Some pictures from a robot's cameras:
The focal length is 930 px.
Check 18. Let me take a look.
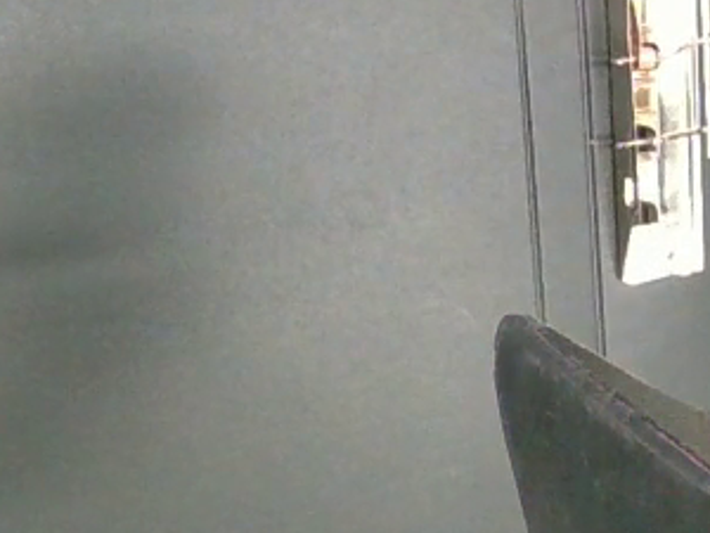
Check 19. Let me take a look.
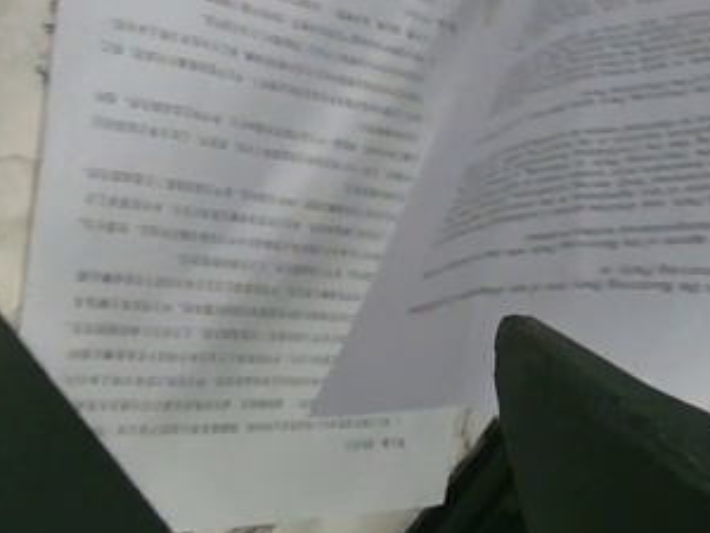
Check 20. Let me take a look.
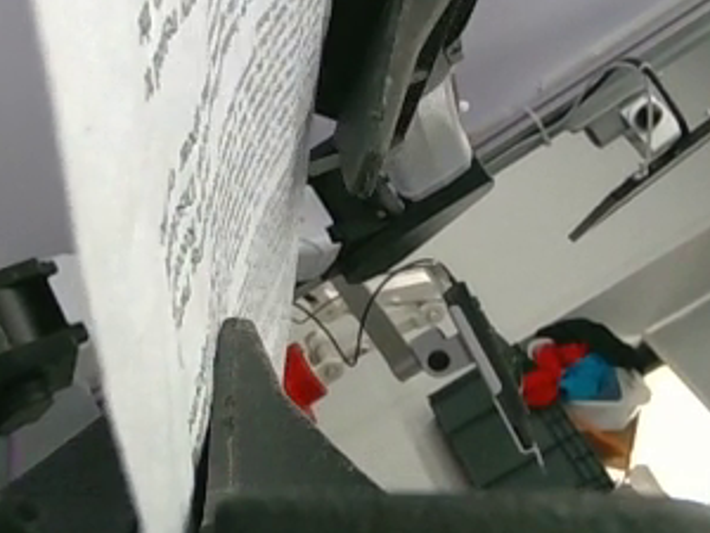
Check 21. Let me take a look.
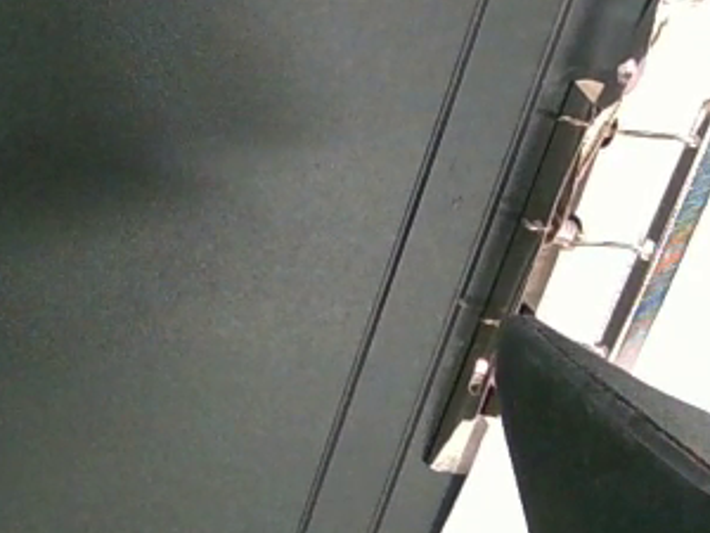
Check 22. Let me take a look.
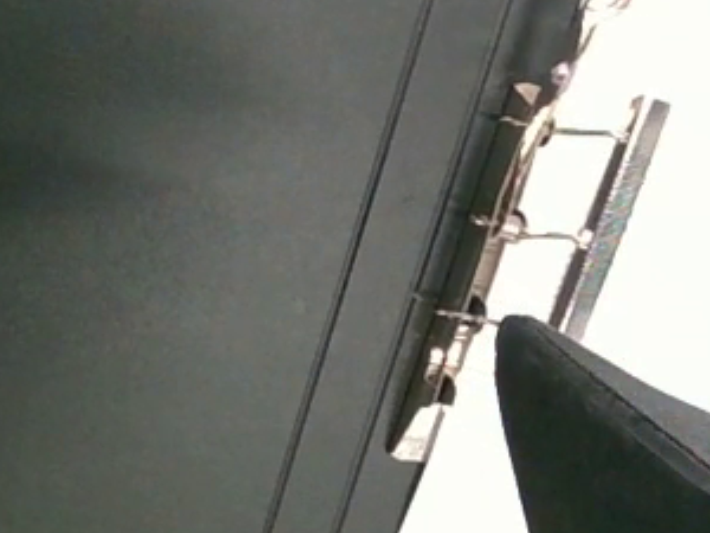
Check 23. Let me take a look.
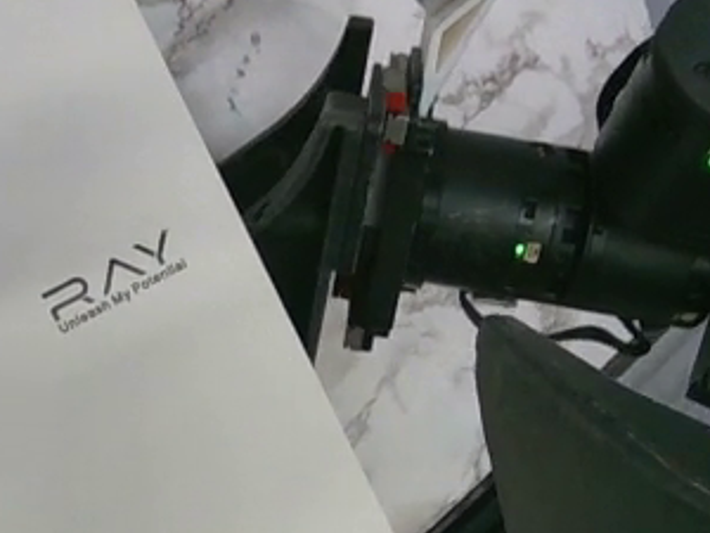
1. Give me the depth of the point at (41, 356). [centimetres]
25.8 centimeters.
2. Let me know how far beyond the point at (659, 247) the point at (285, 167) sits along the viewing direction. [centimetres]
7.4 centimeters.
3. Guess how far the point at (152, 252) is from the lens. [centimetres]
26.5 centimeters.
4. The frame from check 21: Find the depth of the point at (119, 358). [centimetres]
18.9 centimeters.
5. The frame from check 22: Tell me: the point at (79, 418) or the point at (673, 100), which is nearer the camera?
The point at (79, 418).
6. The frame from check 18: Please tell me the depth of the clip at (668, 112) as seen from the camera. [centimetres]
27.8 centimeters.
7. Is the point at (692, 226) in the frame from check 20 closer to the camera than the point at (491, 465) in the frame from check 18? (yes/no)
No.
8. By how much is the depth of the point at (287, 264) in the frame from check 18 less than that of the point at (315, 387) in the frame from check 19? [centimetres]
12.9 centimeters.
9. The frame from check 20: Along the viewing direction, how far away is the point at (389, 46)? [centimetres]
23.6 centimeters.
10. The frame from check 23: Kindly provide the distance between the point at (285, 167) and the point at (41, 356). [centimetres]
15.2 centimeters.
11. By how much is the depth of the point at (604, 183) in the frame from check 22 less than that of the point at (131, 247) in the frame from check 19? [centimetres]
10.8 centimeters.
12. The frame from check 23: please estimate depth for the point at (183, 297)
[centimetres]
27.0 centimeters.
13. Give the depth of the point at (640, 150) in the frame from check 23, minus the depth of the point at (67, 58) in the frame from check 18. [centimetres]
5.1 centimeters.
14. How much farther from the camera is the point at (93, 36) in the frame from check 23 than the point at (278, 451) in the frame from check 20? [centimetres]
15.7 centimeters.
